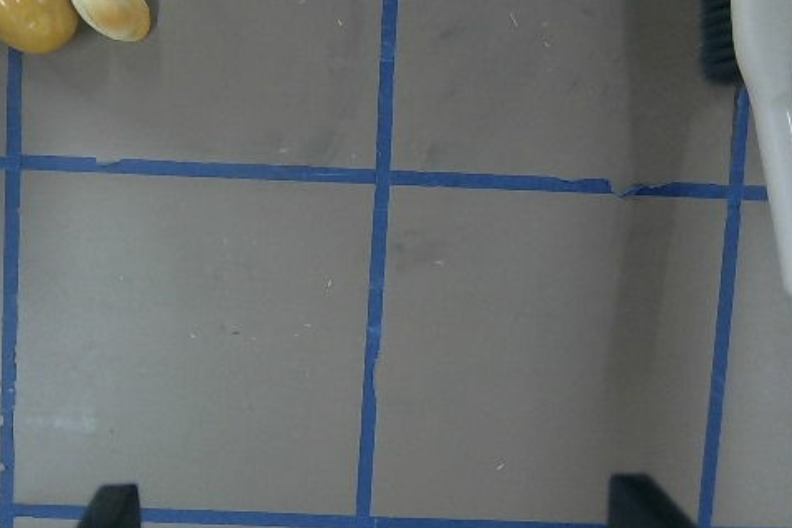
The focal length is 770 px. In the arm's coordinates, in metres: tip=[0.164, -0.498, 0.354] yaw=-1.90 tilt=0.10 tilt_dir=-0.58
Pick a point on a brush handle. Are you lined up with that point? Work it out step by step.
Brush handle: pixel (784, 159)
Going straight down, the gripper lands at: (322, 301)
Gap right in the picture ~ 0.268 m
Gap up in the picture ~ 0.083 m
Picture right, in the arm's axes = (cos(yaw), sin(yaw)) = (cos(-1.90), sin(-1.90)) = (-0.323, -0.946)
Picture up, in the arm's axes = (-sin(yaw), cos(yaw)) = (0.946, -0.323)
Move = gap right * picture right + gap up * picture up = 0.268 * (-0.323, -0.946) + 0.083 * (0.946, -0.323) = (-0.008, -0.280) m
New position = tip + move = (0.164, -0.498) + (-0.008, -0.280) = (0.156, -0.778) m
Length of the move = sqrt((-0.008)**2 + (-0.280)**2) = 0.280 m
Lined up (within 0.02 m)? 0.280 >= 0.02, so no
